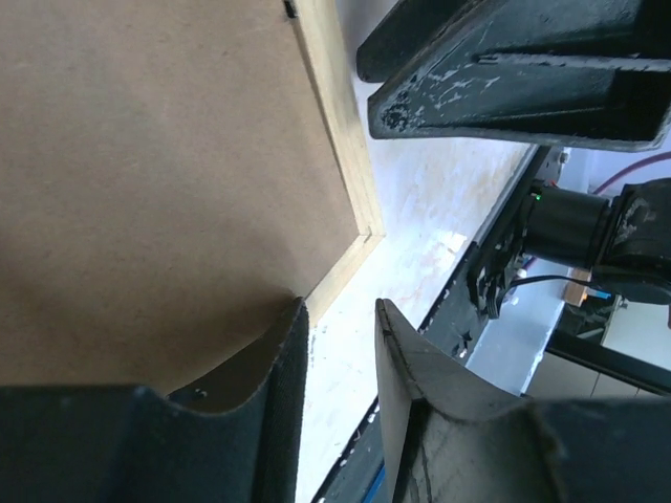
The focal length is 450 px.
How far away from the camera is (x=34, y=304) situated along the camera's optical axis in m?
0.086

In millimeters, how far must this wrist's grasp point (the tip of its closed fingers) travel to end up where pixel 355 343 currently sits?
85

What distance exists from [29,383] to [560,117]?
149 millimetres

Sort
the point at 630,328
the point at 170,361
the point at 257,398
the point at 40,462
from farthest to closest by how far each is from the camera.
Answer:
1. the point at 630,328
2. the point at 170,361
3. the point at 257,398
4. the point at 40,462

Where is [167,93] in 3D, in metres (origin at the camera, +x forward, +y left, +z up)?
(0.098, 0.036, 0.034)

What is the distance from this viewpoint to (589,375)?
3975 mm

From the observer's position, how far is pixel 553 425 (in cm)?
3.4

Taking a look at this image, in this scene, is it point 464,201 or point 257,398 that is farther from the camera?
point 464,201

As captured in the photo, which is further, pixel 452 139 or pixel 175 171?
pixel 452 139

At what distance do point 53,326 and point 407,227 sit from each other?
0.576 feet

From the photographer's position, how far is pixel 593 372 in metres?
3.961

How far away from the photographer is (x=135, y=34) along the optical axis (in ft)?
0.291

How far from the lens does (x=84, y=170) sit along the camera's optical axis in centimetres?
8.8

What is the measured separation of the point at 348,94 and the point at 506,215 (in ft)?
0.803

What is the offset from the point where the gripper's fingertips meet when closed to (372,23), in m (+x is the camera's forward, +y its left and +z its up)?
(0.012, -0.011, 0.101)

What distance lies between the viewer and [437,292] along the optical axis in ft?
0.998

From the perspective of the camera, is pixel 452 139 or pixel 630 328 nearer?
pixel 452 139

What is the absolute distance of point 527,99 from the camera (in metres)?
0.131

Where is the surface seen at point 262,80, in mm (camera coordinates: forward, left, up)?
(117, 19, 44)

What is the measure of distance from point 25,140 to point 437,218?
0.219 metres

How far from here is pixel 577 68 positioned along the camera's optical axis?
0.123m

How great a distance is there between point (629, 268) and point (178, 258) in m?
0.325

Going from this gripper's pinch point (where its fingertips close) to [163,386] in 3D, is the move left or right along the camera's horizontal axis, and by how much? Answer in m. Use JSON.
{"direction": "left", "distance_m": 0.046}

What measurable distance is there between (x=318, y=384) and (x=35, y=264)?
0.483 feet

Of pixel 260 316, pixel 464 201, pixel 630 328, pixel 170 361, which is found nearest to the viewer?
pixel 170 361

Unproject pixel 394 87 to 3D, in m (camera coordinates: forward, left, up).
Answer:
(0.129, -0.017, 0.047)

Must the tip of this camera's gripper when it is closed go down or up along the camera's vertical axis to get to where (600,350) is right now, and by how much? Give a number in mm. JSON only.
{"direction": "down", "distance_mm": 885}
